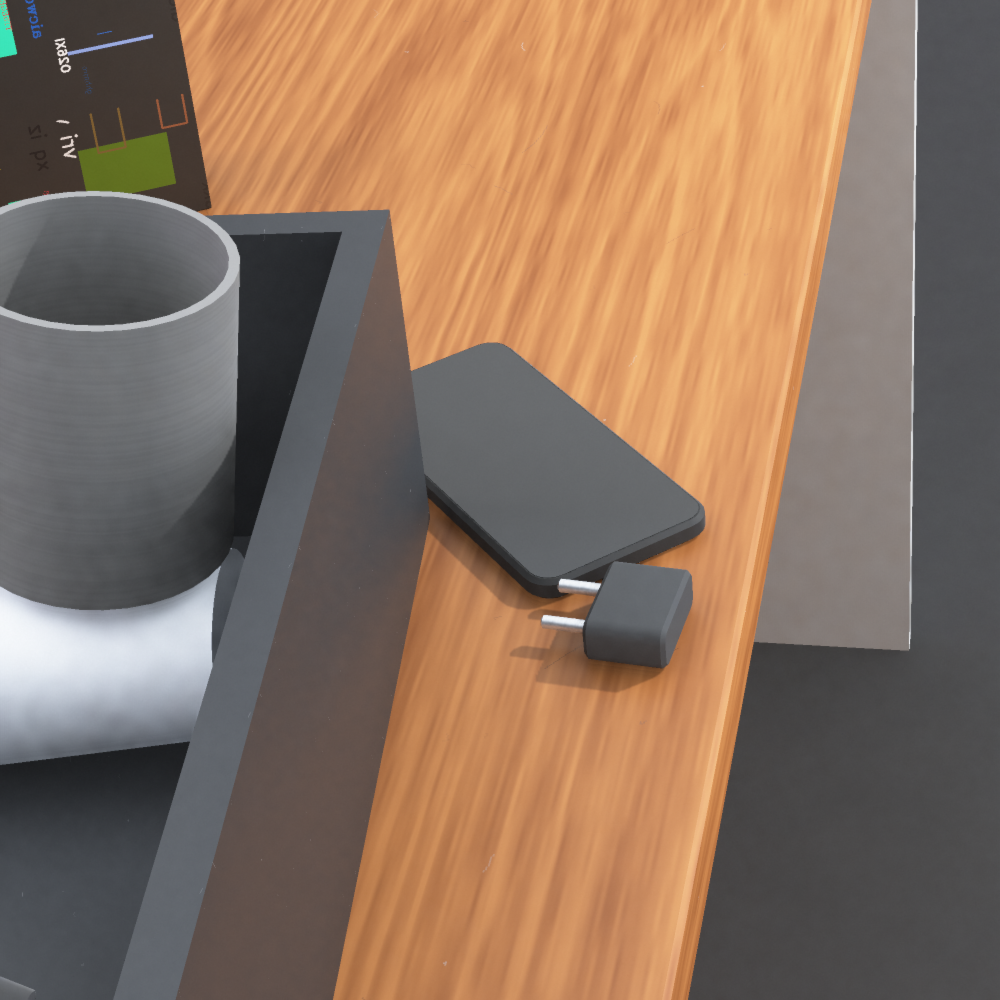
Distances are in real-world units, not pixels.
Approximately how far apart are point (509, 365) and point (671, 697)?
190 mm

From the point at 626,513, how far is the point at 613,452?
3.6 centimetres

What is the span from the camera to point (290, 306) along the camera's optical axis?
773mm

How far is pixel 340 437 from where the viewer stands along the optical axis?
680mm

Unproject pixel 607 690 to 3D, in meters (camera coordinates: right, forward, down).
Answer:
(0.033, 0.751, 0.059)

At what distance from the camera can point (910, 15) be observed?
1.411 m

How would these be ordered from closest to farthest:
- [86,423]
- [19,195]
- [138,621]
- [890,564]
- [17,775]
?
[86,423] < [138,621] < [17,775] < [19,195] < [890,564]

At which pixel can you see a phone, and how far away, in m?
(540, 473), 0.835 m

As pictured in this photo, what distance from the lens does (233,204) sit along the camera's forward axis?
103.1 centimetres

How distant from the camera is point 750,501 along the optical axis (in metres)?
0.825

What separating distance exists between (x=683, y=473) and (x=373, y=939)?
234 millimetres

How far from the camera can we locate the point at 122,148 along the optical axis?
3.287ft

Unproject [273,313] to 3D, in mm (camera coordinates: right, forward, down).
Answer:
(-72, 776, -59)

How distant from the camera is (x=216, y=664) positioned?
587mm

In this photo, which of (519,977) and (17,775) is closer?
(519,977)

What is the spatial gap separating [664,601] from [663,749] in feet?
0.177

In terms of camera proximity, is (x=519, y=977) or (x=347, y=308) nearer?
(x=519, y=977)

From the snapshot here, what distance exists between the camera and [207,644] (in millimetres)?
692
